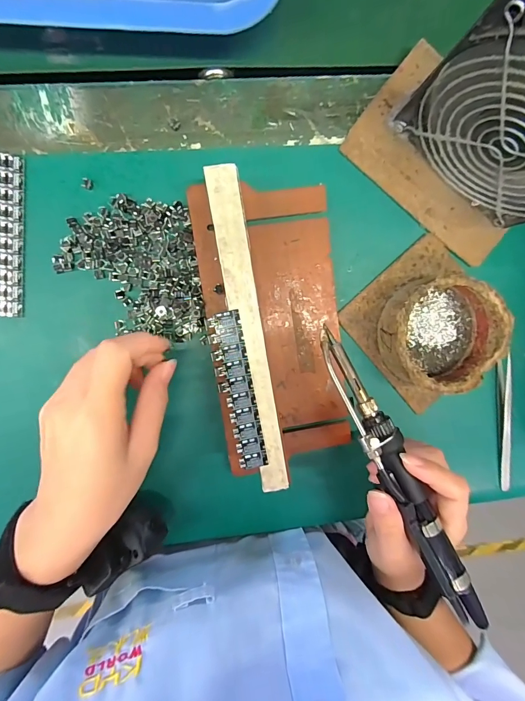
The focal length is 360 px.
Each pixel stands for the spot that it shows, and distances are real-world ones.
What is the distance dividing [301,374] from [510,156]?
7.52 inches

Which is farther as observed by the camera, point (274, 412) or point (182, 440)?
point (182, 440)

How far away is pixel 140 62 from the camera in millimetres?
257

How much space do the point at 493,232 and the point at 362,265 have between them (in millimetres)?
107

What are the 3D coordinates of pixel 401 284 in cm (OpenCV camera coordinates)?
(10.9, -5.2, 28.0)

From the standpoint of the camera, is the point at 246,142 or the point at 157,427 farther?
the point at 246,142

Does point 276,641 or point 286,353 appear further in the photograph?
point 286,353

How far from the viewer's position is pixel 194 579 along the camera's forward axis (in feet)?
0.792

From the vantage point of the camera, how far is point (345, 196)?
26.7 centimetres

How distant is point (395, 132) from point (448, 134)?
0.045 m

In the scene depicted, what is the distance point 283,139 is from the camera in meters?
0.264

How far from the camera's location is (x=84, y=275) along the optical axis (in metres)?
0.256

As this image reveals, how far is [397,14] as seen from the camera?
27.1 cm

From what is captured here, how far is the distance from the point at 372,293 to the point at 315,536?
0.206 meters

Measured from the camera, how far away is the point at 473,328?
0.287 metres

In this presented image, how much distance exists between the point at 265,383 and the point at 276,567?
132 millimetres

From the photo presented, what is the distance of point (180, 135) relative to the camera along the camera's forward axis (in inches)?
10.10

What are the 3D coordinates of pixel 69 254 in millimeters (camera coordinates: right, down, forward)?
(-136, -68, 252)

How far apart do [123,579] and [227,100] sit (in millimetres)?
356

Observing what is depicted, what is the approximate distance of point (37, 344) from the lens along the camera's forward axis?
26.2 cm

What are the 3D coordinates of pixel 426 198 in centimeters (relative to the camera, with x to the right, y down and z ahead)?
(12.6, -11.6, 27.3)
